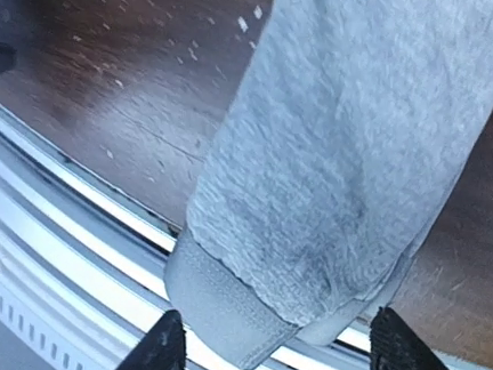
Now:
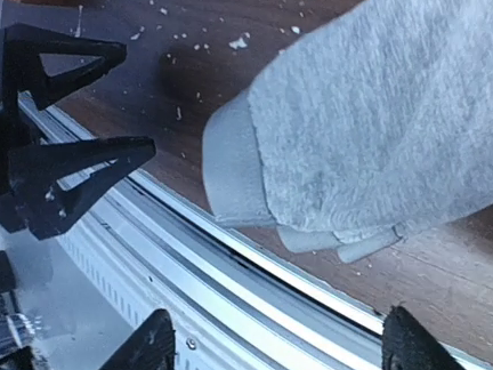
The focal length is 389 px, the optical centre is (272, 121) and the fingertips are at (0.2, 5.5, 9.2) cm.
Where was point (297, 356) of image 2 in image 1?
[90, 272]
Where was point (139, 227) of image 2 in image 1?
out of view
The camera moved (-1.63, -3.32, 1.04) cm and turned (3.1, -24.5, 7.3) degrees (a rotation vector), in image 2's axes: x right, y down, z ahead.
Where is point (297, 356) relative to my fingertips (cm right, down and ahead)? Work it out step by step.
Same point in image 1: (90, 272)
Lens distortion: too large to triangulate
Estimated depth ≈ 19.7 cm
Right of the camera ≈ 1.5 cm
Down from the camera ≈ 13.7 cm
Offset = (right, down, depth) − fingertips = (1.5, 13.7, 19.7) − (0.2, 5.5, 9.2) = (1.3, 8.2, 10.5) cm
Would closing now pinch that exact spot? no
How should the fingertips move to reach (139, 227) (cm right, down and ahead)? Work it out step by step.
Same point in image 1: out of view, so can't triangulate
Estimated depth ≈ 28.7 cm
Right of the camera ≈ -10.5 cm
Down from the camera ≈ 8.4 cm
Offset = (right, down, depth) − fingertips = (-10.5, 8.4, 28.7) − (0.2, 5.5, 9.2) = (-10.7, 2.9, 19.5) cm
Would closing now pinch that exact spot? no
